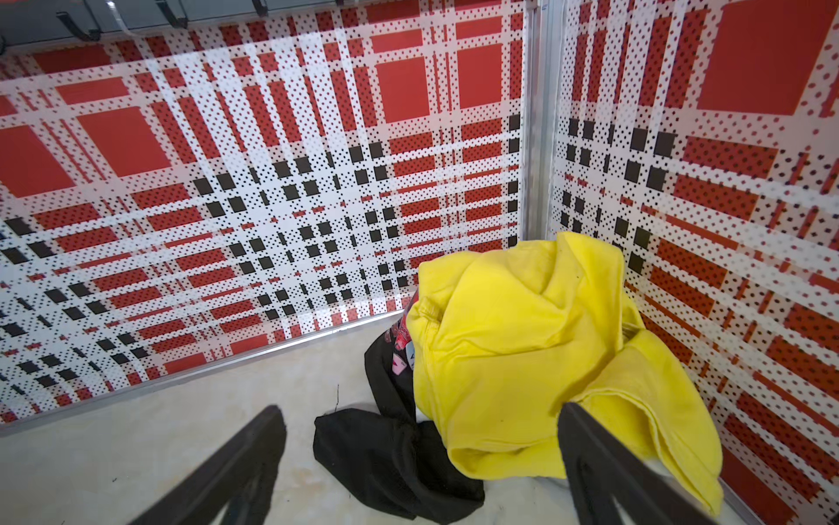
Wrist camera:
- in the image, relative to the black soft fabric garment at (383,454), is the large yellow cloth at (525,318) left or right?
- Right
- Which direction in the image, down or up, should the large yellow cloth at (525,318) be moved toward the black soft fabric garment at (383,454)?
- Down
